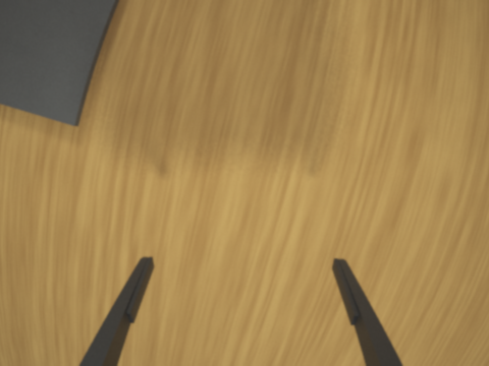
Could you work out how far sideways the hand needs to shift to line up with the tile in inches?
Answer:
left by 4 inches
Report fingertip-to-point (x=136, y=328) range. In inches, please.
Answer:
4 inches
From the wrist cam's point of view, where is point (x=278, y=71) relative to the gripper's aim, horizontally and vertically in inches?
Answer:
right by 1 inch and up by 2 inches
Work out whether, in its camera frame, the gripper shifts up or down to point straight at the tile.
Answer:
up
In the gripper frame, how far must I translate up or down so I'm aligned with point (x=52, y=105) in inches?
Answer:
up by 2 inches
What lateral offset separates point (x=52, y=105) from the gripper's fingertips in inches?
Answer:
left by 4 inches
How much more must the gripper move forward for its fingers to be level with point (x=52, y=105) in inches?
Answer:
2 inches
